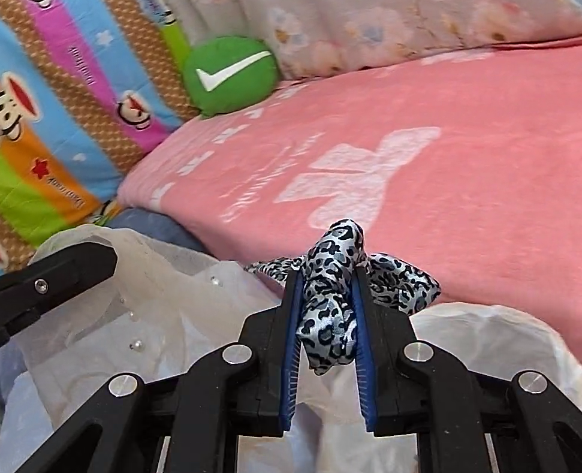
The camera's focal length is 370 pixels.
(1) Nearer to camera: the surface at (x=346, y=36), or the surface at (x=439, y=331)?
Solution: The surface at (x=439, y=331).
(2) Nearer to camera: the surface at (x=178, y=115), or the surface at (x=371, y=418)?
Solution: The surface at (x=371, y=418).
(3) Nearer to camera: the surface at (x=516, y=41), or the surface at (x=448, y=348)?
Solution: The surface at (x=448, y=348).
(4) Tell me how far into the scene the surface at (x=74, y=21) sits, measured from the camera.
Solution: About 905 millimetres.
